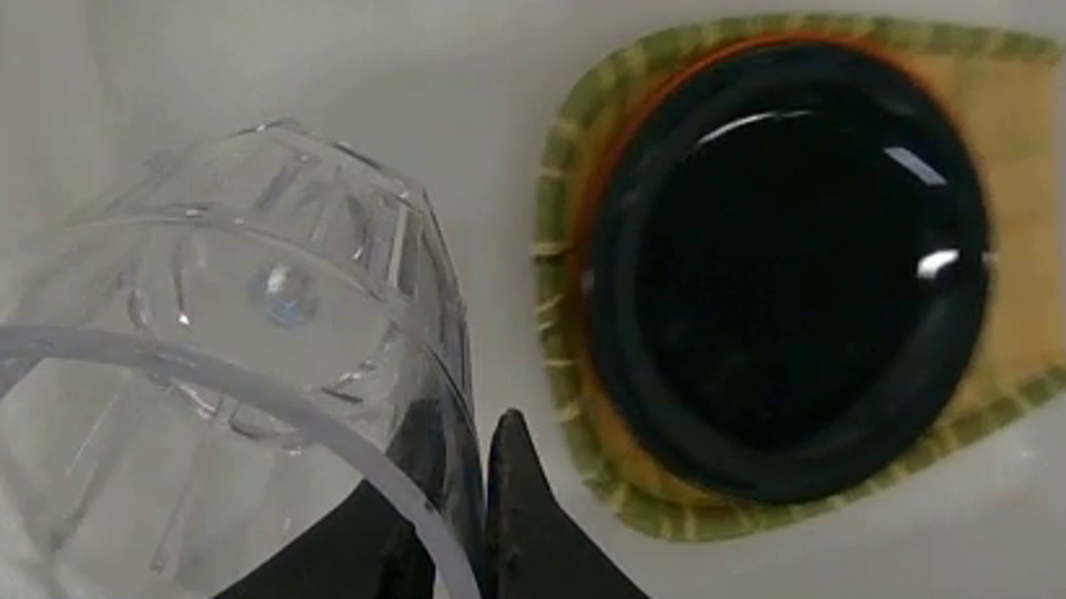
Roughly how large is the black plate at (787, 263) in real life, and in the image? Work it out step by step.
Physical span ≈ 14.4 cm
Edges: (747, 496), (829, 44)
Span in pixels = √((829 − 747)² + (496 − 44)²) = 459 px
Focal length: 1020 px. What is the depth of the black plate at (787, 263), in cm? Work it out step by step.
Depth = focal length × physical span ÷ span in pixels = 1020 × 14.4 ÷ 459 = 32.0 cm
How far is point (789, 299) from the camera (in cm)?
32.9
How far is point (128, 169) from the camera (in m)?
0.297
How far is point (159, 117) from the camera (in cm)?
29.8
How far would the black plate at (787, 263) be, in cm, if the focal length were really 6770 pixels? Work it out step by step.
Depth = focal length × physical span ÷ span in pixels = 6770 × 14.4 ÷ 459 = 212.4 cm
